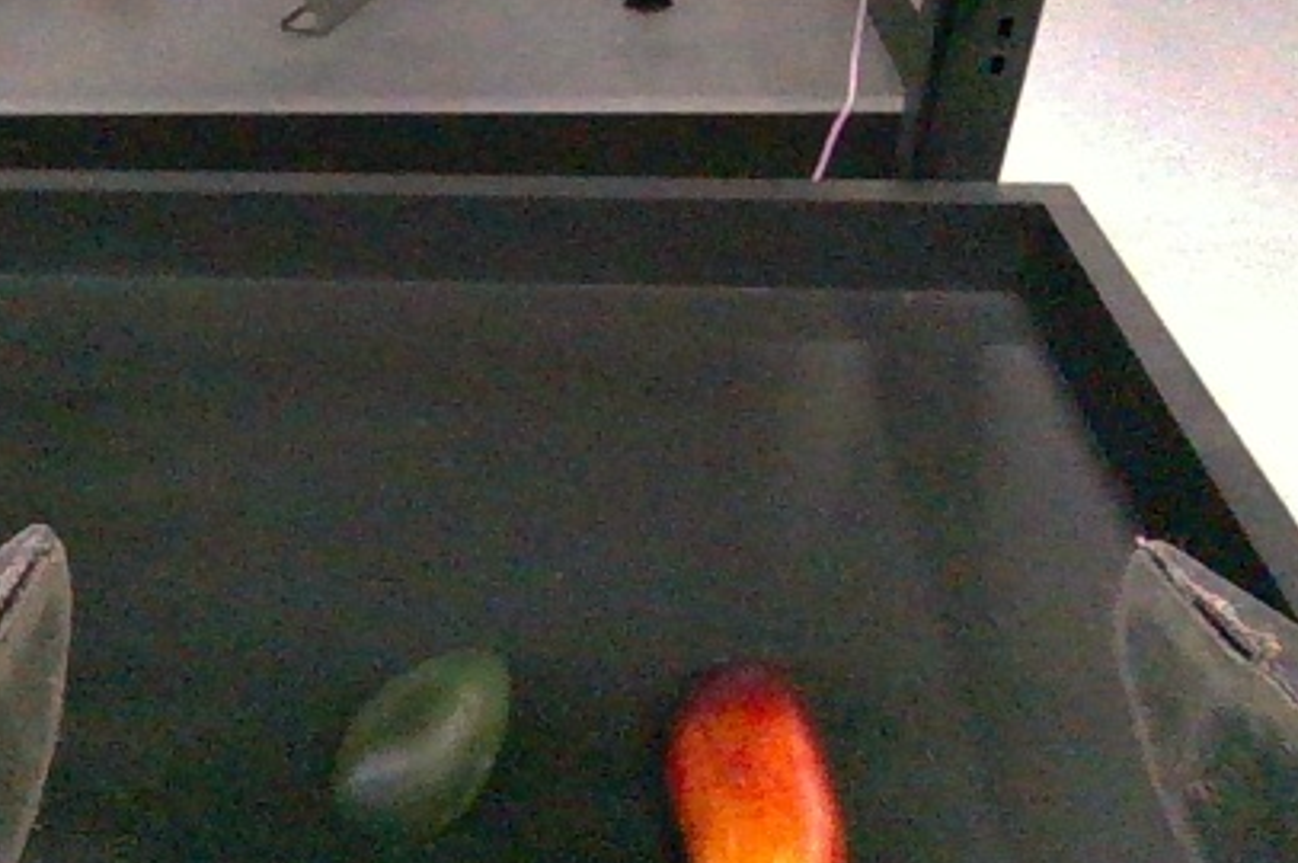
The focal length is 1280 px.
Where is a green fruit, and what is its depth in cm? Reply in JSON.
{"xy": [423, 743], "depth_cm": 50.3}
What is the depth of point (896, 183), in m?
0.83
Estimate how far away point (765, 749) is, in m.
0.49
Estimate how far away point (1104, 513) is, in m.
0.67
